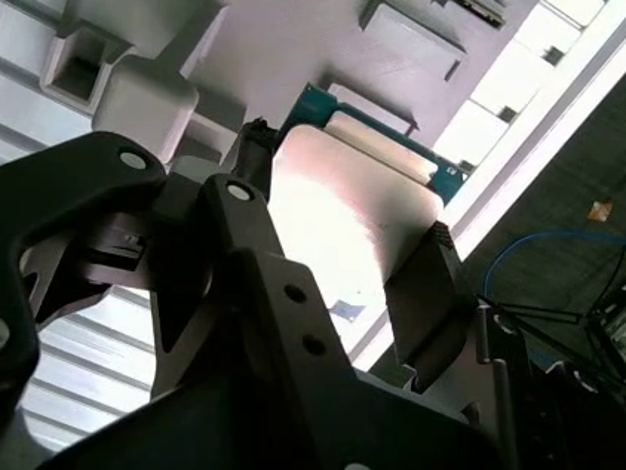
<question>Depth-wise, which is further back, the surface at 611,171 or the surface at 205,128? Reply in plain English.</question>
<answer>Farther: the surface at 611,171</answer>
<question>Please report the distance between the lens and the cpu at 353,208. Reply in plain English.</question>
<answer>It's 145 millimetres away.</answer>
<question>I need the actual distance from the cpu at 353,208 to the surface at 611,171, not the on-screen one. Reply in plain English.</question>
<answer>Around 1299 millimetres.</answer>
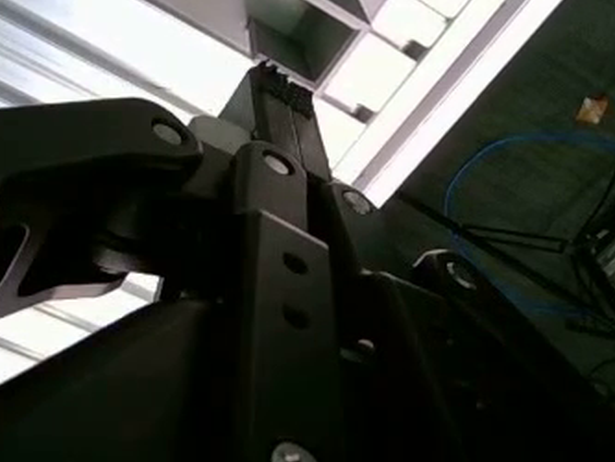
<question>Depth-wise, which is further back, the surface at 516,0 or the surface at 416,198? Reply in plain English.</question>
<answer>Farther: the surface at 416,198</answer>
<question>Please report the distance between the lens and the surface at 253,398. Reply in plain English.</question>
<answer>It's 74 millimetres away.</answer>
<question>I need the actual distance from the surface at 383,169 to the surface at 253,398, not the on-screen one. Reply in plain English.</question>
<answer>Around 315 millimetres.</answer>
